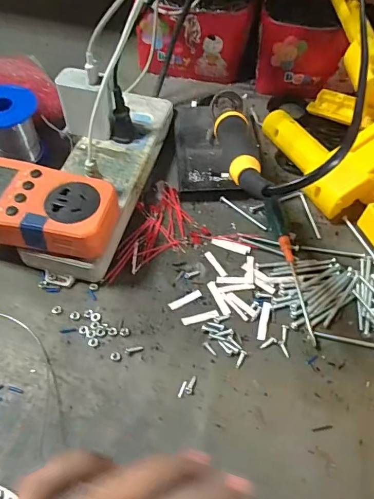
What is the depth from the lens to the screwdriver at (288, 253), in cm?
34.8
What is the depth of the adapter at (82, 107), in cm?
38.2
